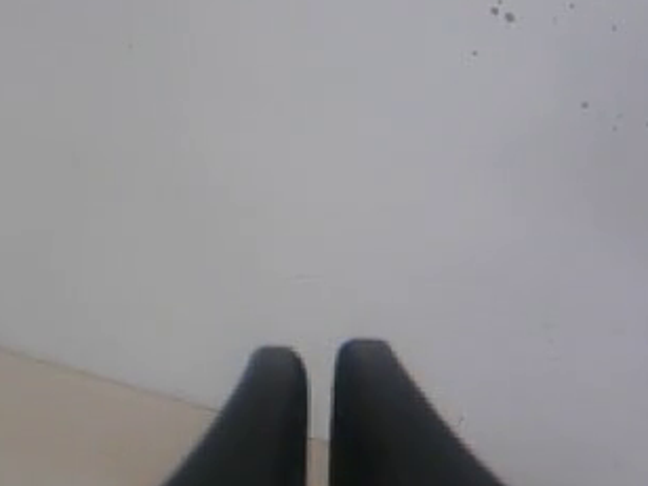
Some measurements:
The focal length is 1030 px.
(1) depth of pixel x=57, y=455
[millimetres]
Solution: 637 millimetres.
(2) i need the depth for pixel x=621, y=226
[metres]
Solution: Estimated at 0.658 metres.
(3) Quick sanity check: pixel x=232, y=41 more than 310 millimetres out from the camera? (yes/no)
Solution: Yes
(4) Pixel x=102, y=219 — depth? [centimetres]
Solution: Somewhere near 68.1 centimetres.
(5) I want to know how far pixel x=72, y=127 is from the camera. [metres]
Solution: It's about 0.658 metres away.
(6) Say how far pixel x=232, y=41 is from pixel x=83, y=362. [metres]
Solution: Estimated: 0.253 metres.
